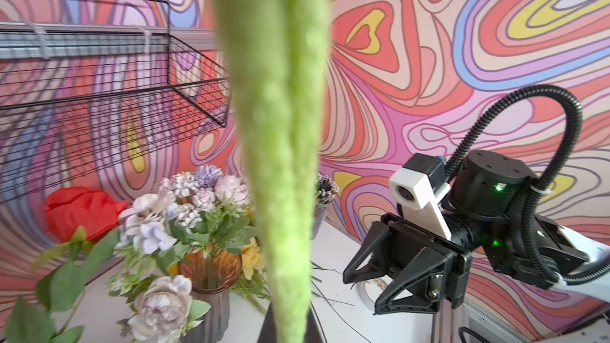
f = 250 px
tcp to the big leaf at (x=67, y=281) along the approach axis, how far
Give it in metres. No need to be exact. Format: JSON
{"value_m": 0.11}
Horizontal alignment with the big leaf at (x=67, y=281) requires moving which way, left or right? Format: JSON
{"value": "left"}
